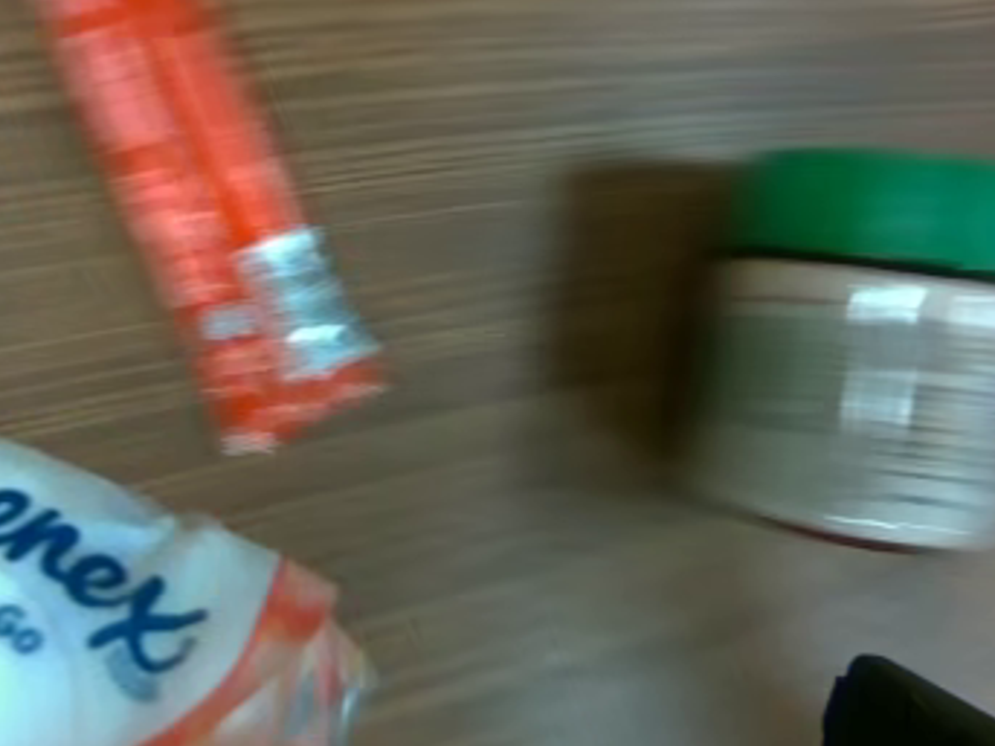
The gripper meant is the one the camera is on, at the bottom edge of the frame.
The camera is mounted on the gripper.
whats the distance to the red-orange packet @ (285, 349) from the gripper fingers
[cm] That's about 11.4cm.
